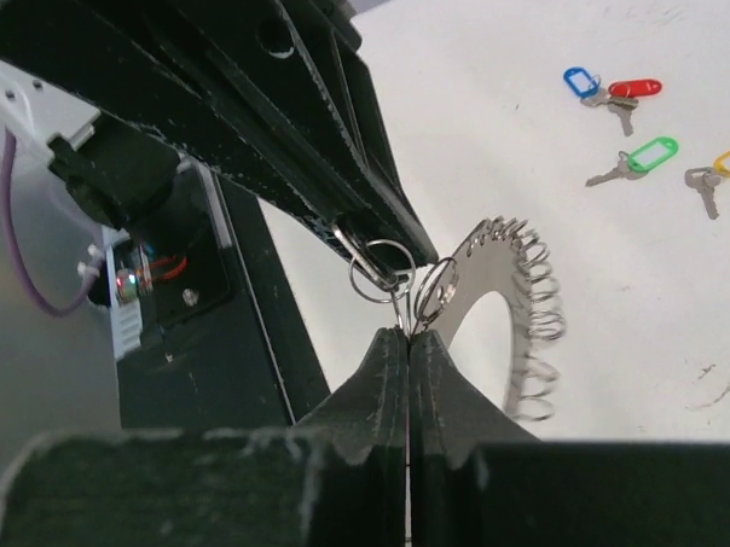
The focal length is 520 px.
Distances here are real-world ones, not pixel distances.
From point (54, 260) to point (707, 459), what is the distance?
2.144 feet

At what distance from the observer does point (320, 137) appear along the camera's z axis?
0.459 ft

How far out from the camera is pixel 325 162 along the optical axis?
14.3 centimetres

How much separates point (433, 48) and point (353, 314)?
0.36 meters

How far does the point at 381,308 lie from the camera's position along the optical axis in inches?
16.74

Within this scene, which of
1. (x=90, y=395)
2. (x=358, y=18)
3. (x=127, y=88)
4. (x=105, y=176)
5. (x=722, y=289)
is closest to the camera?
(x=127, y=88)

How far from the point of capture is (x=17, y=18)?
10.9 cm

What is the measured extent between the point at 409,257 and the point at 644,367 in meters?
0.25

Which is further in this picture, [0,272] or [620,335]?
[0,272]

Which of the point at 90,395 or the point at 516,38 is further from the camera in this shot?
the point at 516,38

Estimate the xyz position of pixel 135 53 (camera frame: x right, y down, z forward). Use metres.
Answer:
(-0.050, -0.049, 0.120)

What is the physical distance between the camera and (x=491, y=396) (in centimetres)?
34.7

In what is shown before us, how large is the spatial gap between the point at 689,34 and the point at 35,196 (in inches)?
29.76

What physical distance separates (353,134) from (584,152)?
14.45 inches

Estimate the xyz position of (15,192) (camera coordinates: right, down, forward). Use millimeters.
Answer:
(-425, -99, 678)

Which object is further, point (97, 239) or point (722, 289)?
point (97, 239)

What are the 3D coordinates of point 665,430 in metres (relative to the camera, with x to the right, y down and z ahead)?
(0.188, 0.098, 0.307)

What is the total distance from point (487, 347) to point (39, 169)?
2.040 ft

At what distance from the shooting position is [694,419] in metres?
0.30

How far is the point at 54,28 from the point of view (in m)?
0.11

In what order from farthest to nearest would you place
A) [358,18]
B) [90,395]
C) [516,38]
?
[358,18], [516,38], [90,395]

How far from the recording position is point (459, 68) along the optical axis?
0.57 metres

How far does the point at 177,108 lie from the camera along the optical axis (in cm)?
13.1
